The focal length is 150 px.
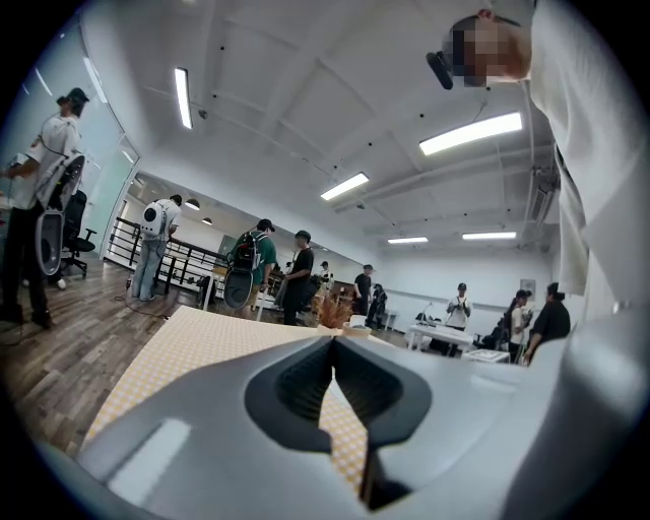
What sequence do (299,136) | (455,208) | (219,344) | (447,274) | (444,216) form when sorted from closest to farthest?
1. (219,344)
2. (299,136)
3. (455,208)
4. (444,216)
5. (447,274)

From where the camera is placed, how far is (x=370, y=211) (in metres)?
4.27

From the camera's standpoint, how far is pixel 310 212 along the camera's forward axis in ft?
13.79

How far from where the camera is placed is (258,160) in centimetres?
319.5

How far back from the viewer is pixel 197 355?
29.5 cm

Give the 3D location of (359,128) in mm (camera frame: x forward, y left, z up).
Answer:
(2141, -535, 2282)

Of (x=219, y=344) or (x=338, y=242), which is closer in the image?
(x=219, y=344)

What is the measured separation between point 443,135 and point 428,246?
4259 mm

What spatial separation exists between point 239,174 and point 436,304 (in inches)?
259.65

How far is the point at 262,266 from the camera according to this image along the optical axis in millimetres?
1840

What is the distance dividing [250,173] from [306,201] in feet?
5.35

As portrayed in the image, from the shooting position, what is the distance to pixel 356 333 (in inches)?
32.98

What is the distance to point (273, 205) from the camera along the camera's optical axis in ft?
11.80

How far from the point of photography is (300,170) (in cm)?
346.5

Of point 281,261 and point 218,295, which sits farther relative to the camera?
point 281,261

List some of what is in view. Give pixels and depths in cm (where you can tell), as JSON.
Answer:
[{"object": "table", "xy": [218, 340], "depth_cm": 41.8}, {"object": "cloth", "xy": [193, 349]}]

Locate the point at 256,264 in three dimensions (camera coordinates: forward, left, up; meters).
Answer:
(1.715, 0.847, -0.053)

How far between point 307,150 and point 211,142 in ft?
7.45
